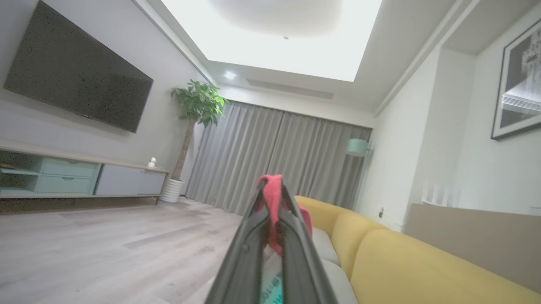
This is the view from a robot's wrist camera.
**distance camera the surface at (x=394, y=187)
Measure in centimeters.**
184.1 cm

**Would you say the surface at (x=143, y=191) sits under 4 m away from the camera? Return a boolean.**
True

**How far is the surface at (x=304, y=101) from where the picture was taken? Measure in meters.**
3.665 m

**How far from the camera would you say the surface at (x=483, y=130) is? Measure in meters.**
1.282 m

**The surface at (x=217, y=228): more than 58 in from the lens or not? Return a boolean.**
True

